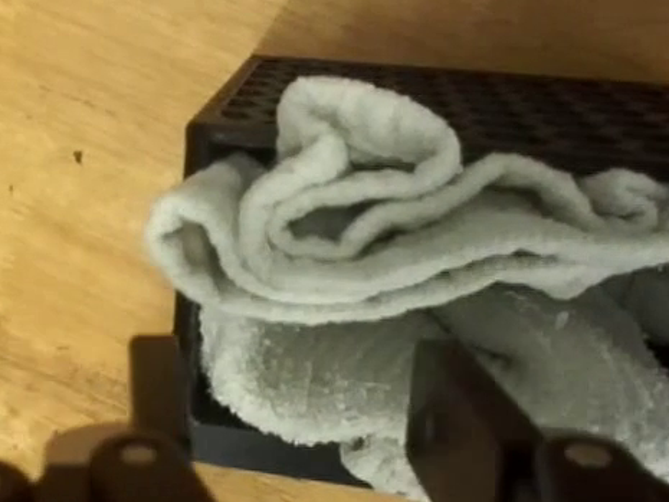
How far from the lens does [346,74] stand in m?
0.32

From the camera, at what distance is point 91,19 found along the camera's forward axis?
1.135 ft

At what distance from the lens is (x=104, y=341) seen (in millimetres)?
380

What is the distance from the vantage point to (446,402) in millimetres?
159

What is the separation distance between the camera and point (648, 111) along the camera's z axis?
291mm

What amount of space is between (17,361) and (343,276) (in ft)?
0.77

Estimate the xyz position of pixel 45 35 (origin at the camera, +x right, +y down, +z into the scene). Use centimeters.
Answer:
(-9.7, -7.4, 34.7)

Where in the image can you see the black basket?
[551, 115]

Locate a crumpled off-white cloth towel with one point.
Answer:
(406, 275)

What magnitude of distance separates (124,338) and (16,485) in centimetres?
26.9

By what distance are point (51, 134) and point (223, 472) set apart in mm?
141

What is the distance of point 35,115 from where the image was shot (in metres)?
0.36

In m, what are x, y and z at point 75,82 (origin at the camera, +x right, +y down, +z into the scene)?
(-0.088, -0.058, 0.352)

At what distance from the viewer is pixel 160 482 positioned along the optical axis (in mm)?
118

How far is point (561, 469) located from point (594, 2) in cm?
23.9

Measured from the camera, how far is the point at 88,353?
15.00 inches
